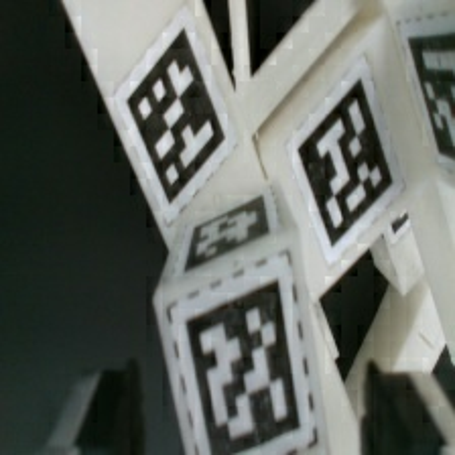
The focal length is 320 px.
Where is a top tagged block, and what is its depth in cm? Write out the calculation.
Pixel: (173, 112)
Edge pixels: (128, 132), (223, 99)
Apparent size = sqrt((223 - 128)^2 + (132 - 99)^2) = 101 px
True size ≈ 2.8 cm
Distance = focal length * true size / apparent size = 320 * 2.8 / 101 = 8.9 cm
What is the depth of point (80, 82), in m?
0.183
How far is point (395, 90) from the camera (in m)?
0.092
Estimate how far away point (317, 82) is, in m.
0.096
